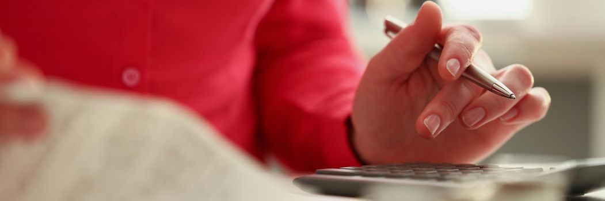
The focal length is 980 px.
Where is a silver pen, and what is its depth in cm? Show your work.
Pixel: (467, 73)
Edge pixels: (384, 20), (513, 97)
Size in the image = sqrt((513 - 384)**2 + (97 - 20)**2) = 150 px
Real size ~ 11.8 cm
Depth = focal length * real size / size in the image = 980 * 11.8 / 150 = 77.1 cm
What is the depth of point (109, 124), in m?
0.615
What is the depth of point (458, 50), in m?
0.767
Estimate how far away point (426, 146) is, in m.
0.821
